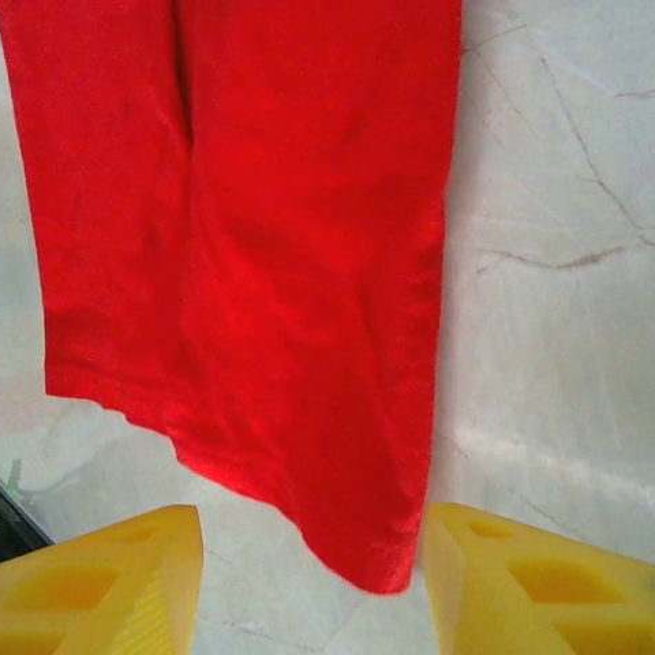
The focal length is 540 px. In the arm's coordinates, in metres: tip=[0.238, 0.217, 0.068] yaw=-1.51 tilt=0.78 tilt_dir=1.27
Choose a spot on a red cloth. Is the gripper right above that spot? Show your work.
Red cloth: pixel (236, 163)
Where the gripper would land: (468, 432)
Gap right in the picture: about -0.070 m
Gap up in the picture: about 0.069 m
Picture right, in the arm's axes = (cos(yaw), sin(yaw)) = (cos(-1.51), sin(-1.51)) = (0.061, -0.998)
Picture up, in the arm's axes = (-sin(yaw), cos(yaw)) = (0.998, 0.061)
Move = gap right * picture right + gap up * picture up = -0.070 * (0.061, -0.998) + 0.069 * (0.998, 0.061) = (0.065, 0.074) m
New position = tip + move = (0.238, 0.217) + (0.065, 0.074) = (0.303, 0.291) m
Distance to move = sqrt(0.065^2 + 0.074^2) = 0.098 m
Lined up (within 0.02 m)? 0.098 >= 0.02, so no
